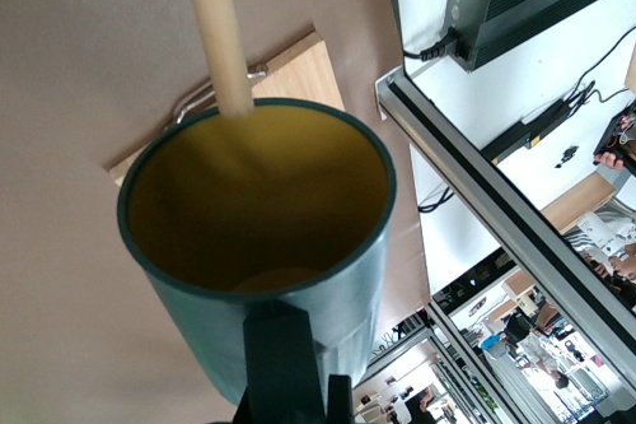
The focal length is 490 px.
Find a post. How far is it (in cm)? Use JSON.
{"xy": [214, 19], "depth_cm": 12.7}
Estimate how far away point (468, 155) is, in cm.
54.4
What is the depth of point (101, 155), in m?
0.447
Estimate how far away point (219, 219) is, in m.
0.185
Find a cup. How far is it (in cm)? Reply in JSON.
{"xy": [256, 217], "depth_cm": 19.2}
